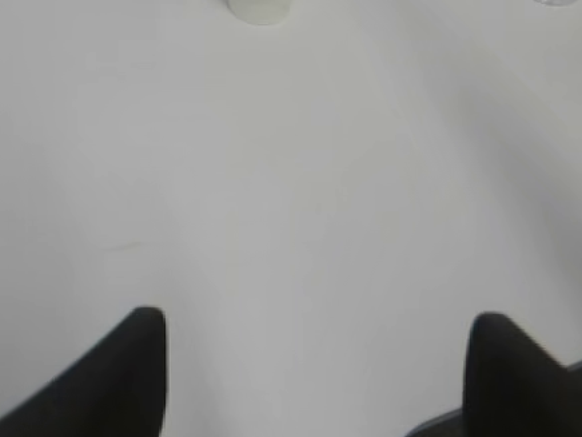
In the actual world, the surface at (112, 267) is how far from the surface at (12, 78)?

7.0 inches

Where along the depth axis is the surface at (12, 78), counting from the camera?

18.5 inches

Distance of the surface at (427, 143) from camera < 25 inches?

Yes

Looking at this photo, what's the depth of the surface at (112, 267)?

15.3 inches

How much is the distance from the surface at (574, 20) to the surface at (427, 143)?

8.1 inches

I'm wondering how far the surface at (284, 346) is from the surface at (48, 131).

8.6 inches

